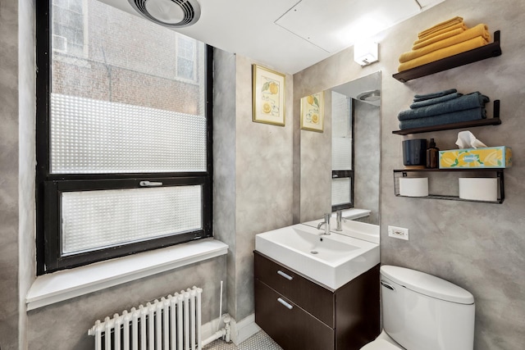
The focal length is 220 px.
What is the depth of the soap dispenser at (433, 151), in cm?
121.0
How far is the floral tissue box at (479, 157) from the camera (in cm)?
102.8
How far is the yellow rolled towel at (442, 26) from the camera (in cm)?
116.4
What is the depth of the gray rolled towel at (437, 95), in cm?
119.3
